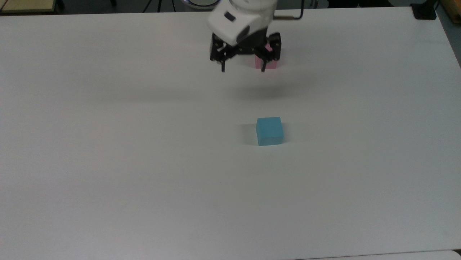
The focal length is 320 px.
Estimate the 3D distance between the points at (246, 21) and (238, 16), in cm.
1.7
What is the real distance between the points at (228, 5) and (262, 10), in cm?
5.7
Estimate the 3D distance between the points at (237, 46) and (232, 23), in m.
0.120
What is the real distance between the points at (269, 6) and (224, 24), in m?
0.080
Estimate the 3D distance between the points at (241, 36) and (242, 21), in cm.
2.6
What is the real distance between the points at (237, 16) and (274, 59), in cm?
18.5
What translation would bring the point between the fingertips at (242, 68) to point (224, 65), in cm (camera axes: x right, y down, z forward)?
-4.3, -0.1, -3.0
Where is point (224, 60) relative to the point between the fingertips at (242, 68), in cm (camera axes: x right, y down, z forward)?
-4.1, -0.9, -4.9
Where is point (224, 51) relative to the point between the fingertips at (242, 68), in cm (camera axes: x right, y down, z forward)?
-4.2, -2.8, -4.4
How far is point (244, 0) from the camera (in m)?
0.519
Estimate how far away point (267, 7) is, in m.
0.532
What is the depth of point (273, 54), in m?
0.686
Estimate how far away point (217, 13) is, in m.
0.545
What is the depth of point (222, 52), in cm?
69.8
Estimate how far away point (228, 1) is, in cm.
54.6
